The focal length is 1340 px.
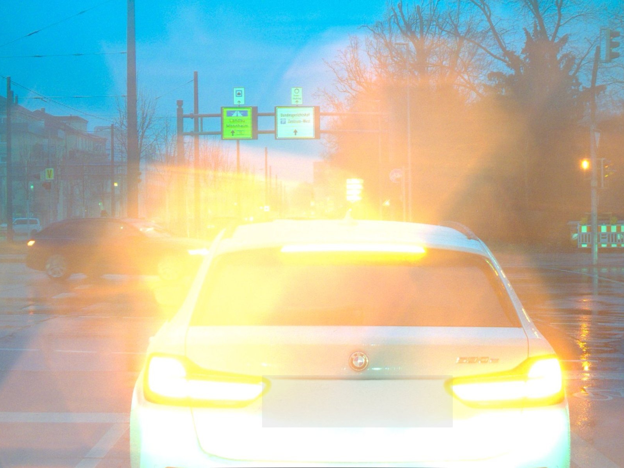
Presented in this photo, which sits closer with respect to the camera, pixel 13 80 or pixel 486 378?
pixel 486 378

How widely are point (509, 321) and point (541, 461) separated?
0.52 meters

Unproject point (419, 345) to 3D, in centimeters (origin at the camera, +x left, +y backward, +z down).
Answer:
(-40, -493, 41)

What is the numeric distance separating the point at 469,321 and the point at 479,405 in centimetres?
31

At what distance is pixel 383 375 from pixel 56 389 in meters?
1.19

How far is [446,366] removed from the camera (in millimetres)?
4920

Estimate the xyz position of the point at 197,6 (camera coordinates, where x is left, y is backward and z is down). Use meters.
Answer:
(5.85, -68.50, -11.56)

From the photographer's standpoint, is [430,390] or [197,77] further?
[197,77]

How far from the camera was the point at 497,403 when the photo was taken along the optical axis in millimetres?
4917

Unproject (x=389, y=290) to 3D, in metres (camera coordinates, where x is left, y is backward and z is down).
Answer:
(-0.29, -4.95, 0.21)

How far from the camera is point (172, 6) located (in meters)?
68.3

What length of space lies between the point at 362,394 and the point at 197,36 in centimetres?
6489

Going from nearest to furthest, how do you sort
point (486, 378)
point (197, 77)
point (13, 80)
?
point (486, 378)
point (13, 80)
point (197, 77)

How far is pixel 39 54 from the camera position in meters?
48.4

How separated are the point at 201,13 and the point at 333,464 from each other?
213 feet

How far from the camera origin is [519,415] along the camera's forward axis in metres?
4.93

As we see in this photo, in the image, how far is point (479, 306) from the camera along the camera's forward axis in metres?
4.93

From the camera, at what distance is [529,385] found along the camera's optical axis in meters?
4.92

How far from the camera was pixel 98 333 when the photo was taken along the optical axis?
4.90 meters

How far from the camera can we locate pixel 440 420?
4.94 meters

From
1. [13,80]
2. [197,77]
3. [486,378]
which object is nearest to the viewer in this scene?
[486,378]

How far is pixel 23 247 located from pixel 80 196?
9.05 ft

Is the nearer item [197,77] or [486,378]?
[486,378]
